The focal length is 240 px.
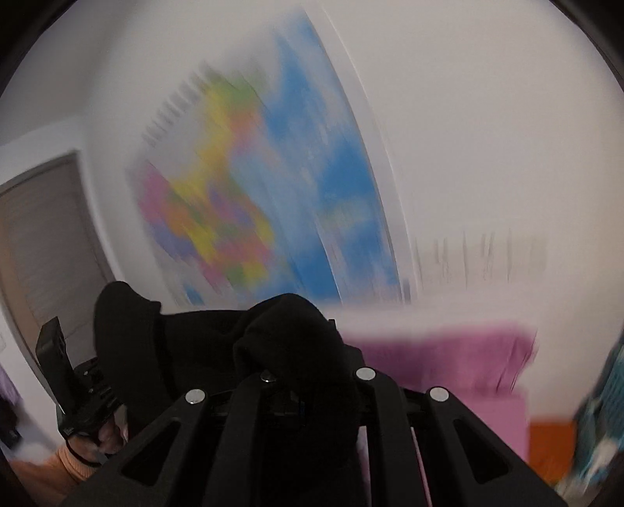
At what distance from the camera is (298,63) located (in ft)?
1.063

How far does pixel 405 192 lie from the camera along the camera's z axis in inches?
14.05

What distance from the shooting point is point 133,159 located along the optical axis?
0.694 m

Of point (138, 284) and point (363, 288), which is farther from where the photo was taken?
point (138, 284)

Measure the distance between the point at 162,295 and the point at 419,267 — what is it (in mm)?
1089

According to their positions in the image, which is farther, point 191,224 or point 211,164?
point 191,224

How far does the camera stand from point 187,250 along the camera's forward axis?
2.349 feet

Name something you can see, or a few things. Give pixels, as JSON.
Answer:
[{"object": "orange sleeve", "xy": [74, 462]}]

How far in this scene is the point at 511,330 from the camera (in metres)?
0.342

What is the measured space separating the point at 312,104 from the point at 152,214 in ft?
2.402

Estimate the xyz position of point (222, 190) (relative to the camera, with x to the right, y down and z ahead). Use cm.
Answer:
(-22.0, -19.5, 53.3)

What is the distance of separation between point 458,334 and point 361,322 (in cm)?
21.2

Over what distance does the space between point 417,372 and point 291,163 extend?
0.503 meters

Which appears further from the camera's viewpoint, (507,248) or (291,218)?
(291,218)

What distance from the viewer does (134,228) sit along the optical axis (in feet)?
2.892

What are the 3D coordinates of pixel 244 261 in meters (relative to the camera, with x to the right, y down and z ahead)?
(-0.175, -0.022, 0.597)

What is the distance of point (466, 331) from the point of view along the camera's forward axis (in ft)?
1.300

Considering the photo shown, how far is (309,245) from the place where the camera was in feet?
1.596
